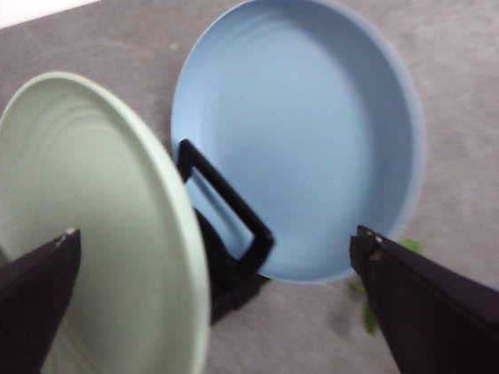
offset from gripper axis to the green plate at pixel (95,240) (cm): 7 to the left, then 5 down
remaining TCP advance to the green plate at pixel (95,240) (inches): 3
